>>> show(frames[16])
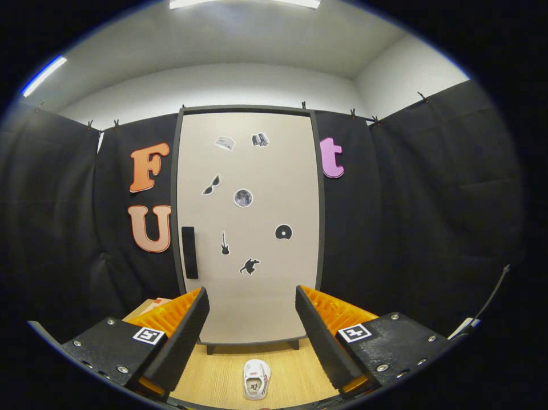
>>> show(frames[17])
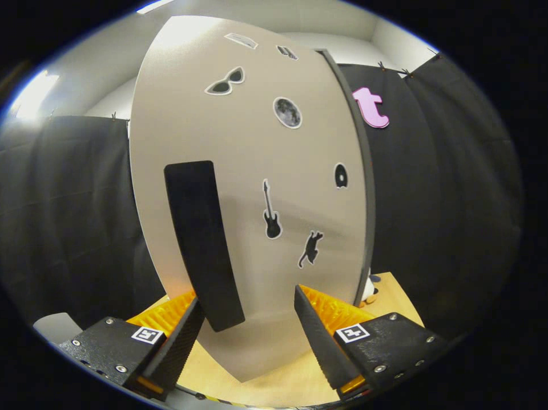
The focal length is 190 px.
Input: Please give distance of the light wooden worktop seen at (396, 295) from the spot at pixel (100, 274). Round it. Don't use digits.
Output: one hundred forty-seven centimetres
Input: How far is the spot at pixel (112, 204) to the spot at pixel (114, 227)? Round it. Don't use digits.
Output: sixteen centimetres
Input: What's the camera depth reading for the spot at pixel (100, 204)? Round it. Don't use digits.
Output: seventy-one centimetres
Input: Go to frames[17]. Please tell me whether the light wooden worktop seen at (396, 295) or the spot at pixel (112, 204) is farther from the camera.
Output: the spot at pixel (112, 204)
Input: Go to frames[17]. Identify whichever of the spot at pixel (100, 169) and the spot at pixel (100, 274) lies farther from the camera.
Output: the spot at pixel (100, 169)
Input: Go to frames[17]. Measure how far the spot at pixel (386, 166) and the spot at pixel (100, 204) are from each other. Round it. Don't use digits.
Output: one hundred forty-nine centimetres
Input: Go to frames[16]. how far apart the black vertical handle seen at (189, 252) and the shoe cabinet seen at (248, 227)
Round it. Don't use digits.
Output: fifteen centimetres
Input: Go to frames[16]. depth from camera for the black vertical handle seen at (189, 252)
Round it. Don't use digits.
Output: thirty-seven centimetres
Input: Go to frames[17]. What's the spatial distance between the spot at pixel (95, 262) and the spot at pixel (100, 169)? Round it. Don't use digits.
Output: sixty-one centimetres
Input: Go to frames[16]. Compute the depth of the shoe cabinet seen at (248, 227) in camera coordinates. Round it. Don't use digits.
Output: forty-one centimetres
